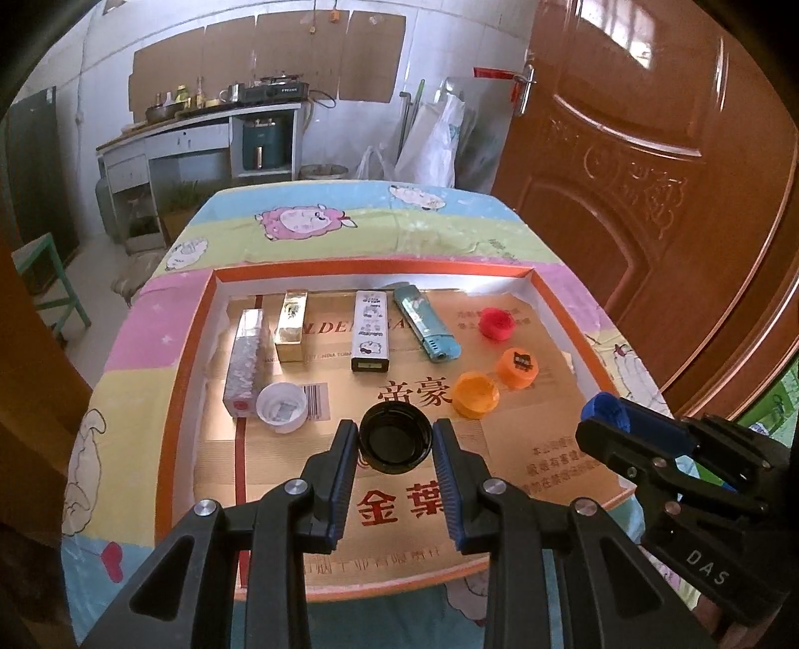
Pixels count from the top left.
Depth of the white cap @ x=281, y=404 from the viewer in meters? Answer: About 0.176 m from the camera.
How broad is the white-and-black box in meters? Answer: 0.024 m
